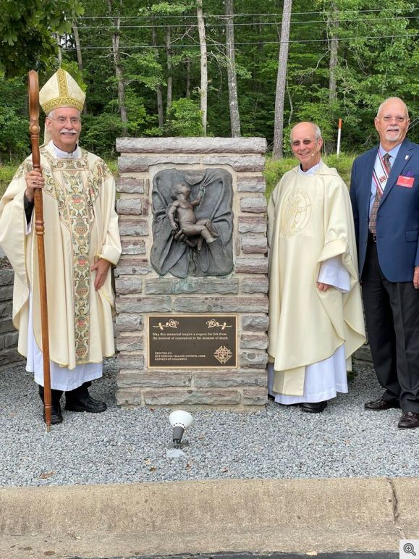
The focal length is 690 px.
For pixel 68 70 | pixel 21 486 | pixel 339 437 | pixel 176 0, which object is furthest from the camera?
pixel 176 0

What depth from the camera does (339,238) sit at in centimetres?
480

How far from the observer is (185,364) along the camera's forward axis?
509 centimetres

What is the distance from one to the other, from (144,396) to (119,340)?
458mm

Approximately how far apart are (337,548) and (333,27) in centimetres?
2196

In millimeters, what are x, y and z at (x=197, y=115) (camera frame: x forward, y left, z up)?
(21969, 392, 5217)

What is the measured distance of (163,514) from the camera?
3.54 metres

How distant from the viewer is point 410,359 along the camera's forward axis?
482cm

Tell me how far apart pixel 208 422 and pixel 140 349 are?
729 millimetres

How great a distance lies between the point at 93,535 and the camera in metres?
3.45

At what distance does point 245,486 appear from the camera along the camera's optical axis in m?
3.66

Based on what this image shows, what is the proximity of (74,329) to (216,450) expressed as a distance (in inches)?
51.4

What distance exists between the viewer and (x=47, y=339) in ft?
14.8

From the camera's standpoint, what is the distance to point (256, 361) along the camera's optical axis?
16.6ft

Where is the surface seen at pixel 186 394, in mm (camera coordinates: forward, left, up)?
(5082, 171, -845)

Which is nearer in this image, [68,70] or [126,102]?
[68,70]

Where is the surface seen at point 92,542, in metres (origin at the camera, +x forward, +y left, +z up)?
(3.39, 0.57, -1.29)

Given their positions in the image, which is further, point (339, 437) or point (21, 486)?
point (339, 437)

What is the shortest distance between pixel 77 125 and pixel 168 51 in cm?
2192

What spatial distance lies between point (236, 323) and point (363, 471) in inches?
57.9

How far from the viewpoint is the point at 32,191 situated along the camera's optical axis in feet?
14.7

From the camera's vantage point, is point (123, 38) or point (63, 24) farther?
point (123, 38)

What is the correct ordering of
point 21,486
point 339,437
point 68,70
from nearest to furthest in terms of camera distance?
point 21,486 → point 339,437 → point 68,70
